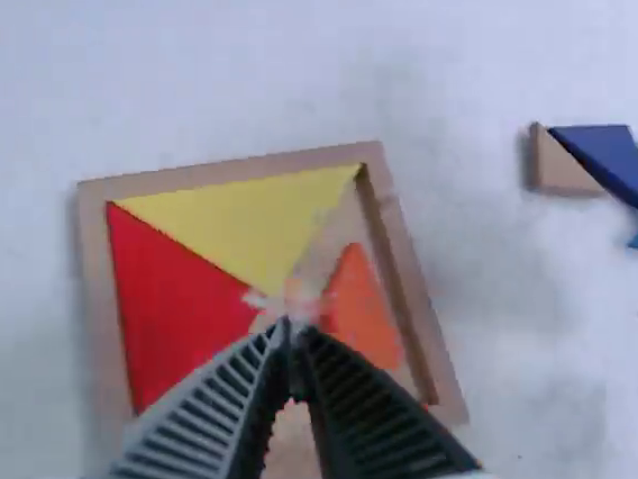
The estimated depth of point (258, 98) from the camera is 21.6 centimetres.
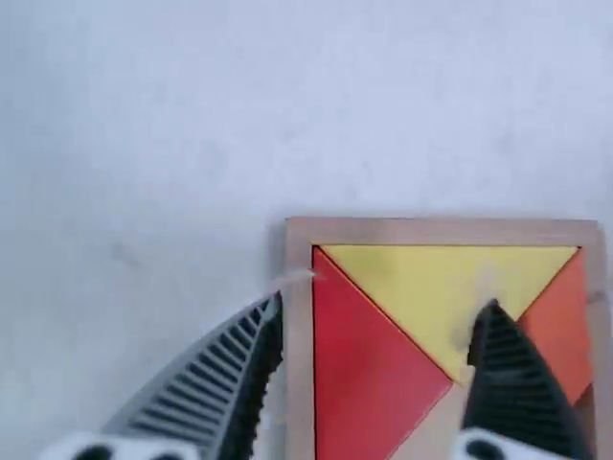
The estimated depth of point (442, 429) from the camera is 15.0 centimetres.
